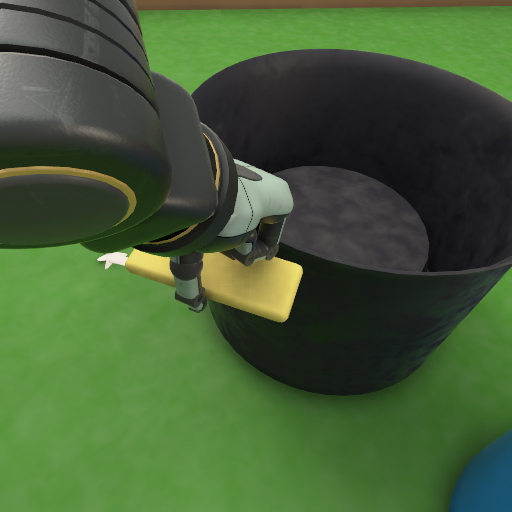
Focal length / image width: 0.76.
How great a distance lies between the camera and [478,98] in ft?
2.342

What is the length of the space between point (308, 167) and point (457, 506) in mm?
650

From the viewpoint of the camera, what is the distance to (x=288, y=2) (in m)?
2.056

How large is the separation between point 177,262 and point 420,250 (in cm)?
57.0

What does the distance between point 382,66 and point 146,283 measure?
2.168 feet

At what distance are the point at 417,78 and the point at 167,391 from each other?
29.83 inches

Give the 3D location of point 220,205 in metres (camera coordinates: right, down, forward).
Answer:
(-0.015, -0.022, 0.171)

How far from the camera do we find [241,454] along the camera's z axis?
649 millimetres

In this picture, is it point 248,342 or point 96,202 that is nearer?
point 96,202

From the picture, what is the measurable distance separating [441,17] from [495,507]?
238.5 centimetres

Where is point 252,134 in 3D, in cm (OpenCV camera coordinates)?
(-0.7, -25.5, 83.0)

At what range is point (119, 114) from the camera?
0.088 metres

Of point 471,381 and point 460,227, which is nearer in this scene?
point 471,381

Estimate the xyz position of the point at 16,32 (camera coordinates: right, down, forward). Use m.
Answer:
(-0.048, -0.045, 0.079)

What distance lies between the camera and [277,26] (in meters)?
1.903

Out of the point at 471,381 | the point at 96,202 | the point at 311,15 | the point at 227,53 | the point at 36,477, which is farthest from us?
the point at 311,15

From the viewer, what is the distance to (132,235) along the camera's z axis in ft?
0.487

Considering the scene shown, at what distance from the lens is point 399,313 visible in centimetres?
49.8

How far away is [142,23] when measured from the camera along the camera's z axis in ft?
6.020

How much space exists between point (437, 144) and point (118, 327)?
0.744 m

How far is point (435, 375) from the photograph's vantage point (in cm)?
76.0

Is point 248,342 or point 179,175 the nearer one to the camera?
point 179,175

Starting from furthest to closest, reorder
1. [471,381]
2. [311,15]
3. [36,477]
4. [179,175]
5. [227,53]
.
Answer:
[311,15] > [227,53] > [471,381] > [36,477] > [179,175]
